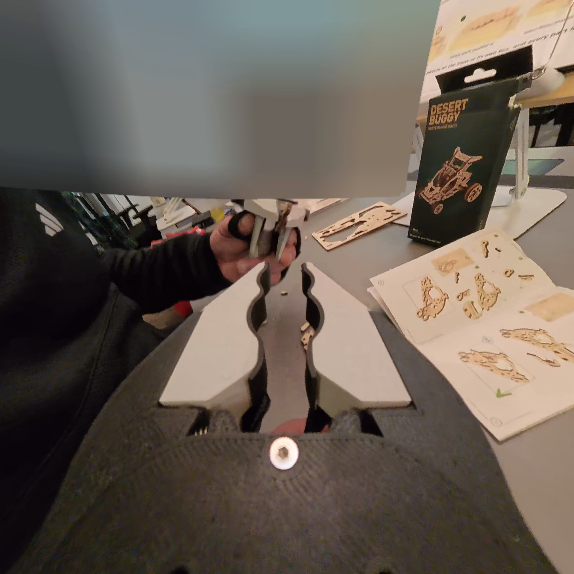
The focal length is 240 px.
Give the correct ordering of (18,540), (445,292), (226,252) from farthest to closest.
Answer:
(226,252), (445,292), (18,540)

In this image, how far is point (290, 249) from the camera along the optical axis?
0.882 feet

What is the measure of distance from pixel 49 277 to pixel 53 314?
28 mm

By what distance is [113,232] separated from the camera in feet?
5.97

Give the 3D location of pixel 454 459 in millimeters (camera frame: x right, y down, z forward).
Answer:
(36, 37, 52)

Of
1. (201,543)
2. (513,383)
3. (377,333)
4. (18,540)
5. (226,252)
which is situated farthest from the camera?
(226,252)

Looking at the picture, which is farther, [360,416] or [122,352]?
[122,352]

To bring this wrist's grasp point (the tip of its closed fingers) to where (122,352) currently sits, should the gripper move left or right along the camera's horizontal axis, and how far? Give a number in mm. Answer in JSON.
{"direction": "left", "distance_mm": 150}

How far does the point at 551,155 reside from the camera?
464 millimetres

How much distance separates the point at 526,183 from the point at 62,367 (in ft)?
1.88

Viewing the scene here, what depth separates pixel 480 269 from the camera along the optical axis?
0.864 feet

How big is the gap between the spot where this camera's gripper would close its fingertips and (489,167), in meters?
0.28

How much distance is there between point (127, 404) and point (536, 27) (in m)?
0.47

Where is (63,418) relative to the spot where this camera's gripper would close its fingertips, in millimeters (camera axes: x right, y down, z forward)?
(-144, 99, 2)

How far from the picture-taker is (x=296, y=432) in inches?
8.67

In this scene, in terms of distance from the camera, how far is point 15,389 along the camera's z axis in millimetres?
139

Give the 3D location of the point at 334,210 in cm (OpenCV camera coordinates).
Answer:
(11.7, -19.0, 59.4)

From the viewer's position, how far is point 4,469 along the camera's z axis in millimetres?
127

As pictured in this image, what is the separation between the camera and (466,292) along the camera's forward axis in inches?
10.06

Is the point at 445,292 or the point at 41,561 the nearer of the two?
the point at 41,561

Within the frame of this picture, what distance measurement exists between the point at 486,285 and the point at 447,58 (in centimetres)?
32.4

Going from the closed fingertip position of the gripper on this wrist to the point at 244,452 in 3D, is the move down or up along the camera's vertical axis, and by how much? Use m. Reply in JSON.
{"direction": "down", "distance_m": 0.049}

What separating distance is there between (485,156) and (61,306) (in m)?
0.43

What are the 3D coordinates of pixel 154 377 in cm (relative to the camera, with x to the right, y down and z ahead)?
(-3.8, 2.6, 6.8)

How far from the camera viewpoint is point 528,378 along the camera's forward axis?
19.4cm

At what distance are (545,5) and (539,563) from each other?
0.46 m

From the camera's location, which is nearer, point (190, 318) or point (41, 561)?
point (41, 561)
